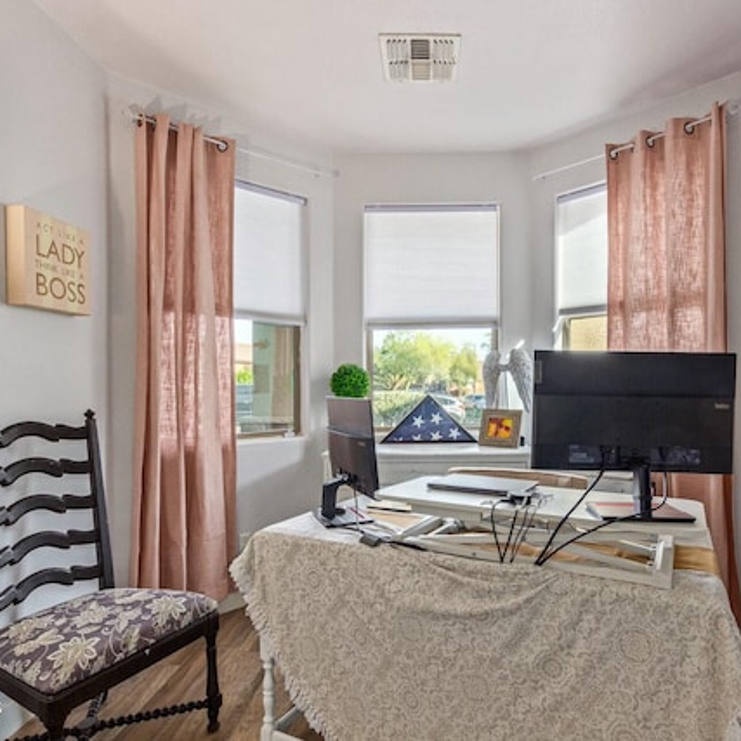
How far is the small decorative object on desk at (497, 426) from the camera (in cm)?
336.1
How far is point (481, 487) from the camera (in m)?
1.862
